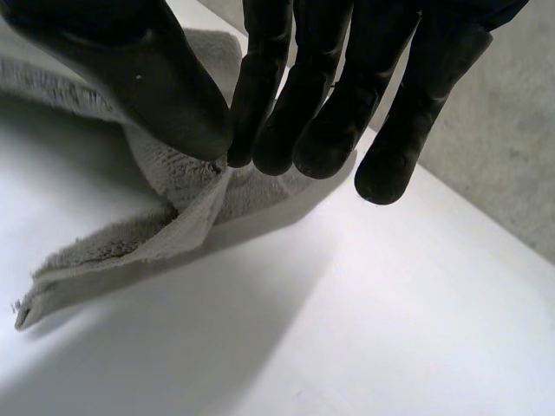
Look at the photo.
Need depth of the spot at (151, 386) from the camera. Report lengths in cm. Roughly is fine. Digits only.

15

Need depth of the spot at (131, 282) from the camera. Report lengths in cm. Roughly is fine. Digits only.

18

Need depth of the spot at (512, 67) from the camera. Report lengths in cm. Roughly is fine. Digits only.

52

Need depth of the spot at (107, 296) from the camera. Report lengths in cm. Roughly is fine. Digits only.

17

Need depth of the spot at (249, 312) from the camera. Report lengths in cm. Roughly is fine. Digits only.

20

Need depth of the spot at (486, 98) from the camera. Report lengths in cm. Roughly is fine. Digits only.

55

